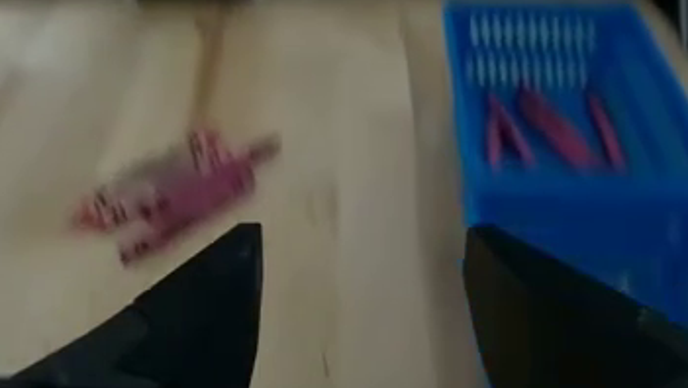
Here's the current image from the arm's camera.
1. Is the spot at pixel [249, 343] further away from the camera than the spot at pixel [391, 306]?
No.
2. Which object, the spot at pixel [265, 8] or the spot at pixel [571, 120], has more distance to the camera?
The spot at pixel [265, 8].
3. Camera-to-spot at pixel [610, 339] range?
7 cm.
